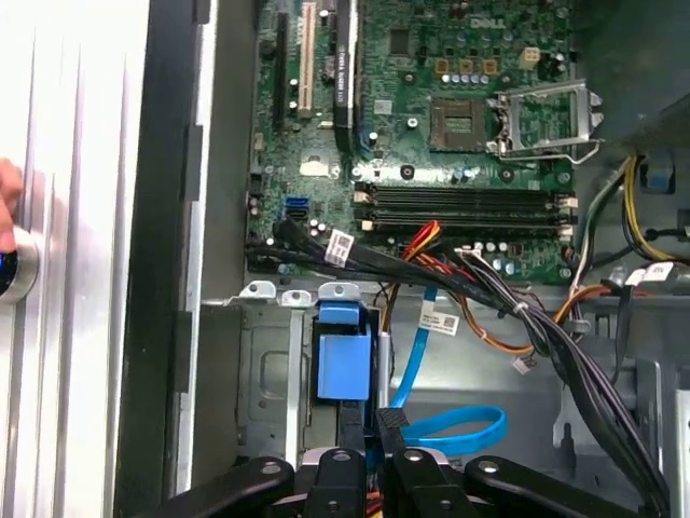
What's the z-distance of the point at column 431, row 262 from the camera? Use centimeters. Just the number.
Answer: 26.8
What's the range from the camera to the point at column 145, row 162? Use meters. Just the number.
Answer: 0.168
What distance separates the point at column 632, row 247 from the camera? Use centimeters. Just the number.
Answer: 29.6
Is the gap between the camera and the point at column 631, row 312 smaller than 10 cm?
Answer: No
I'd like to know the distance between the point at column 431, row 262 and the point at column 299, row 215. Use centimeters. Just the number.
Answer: 10.8
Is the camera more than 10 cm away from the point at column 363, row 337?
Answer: Yes
